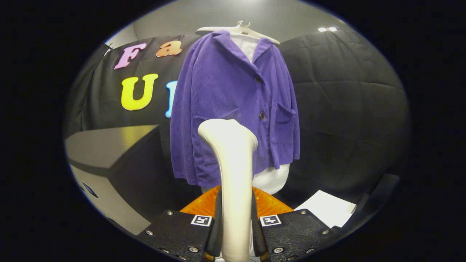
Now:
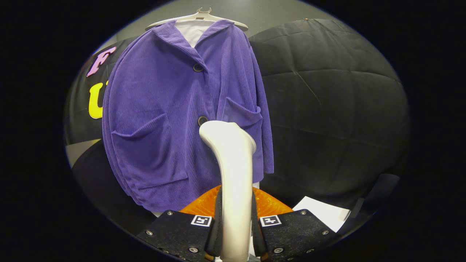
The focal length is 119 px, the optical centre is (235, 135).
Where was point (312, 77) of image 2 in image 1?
[328, 86]
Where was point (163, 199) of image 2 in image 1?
hidden
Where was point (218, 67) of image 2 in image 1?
[269, 80]
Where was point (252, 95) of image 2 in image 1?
[289, 101]
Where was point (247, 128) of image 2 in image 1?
[285, 123]
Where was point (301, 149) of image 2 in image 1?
[318, 147]
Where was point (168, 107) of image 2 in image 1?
[241, 104]
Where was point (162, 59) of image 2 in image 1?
[231, 68]
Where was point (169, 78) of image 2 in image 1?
[240, 84]
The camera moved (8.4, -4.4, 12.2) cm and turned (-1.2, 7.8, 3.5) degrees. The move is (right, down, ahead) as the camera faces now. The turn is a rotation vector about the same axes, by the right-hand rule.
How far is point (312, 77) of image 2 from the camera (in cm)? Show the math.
Match in image 1: (328, 86)
Lens distortion: too large to triangulate
Depth ≈ 44.5 cm
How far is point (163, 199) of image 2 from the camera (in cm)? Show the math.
Match in image 1: hidden, so can't triangulate
Depth ≈ 17.9 cm
